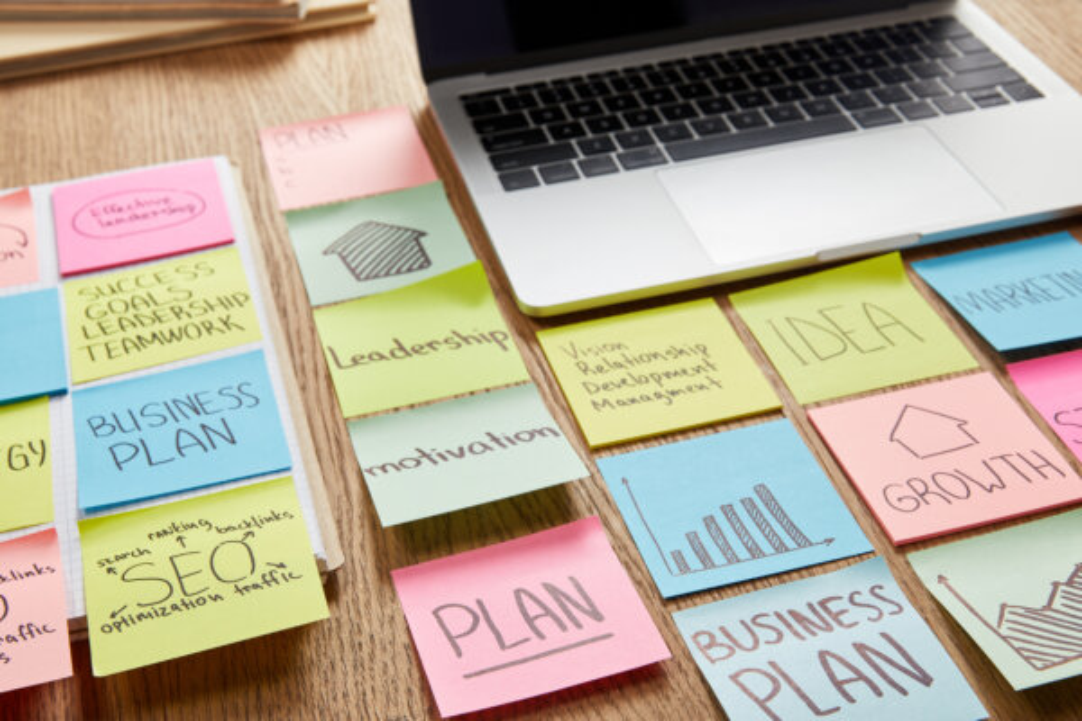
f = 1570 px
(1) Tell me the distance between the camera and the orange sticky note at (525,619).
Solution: 0.511 m
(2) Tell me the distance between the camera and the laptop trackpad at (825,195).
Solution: 0.639 m
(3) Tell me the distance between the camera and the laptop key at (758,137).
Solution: 0.669 m
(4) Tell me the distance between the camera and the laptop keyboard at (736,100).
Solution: 0.689 m
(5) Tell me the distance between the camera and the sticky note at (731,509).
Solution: 0.541 m
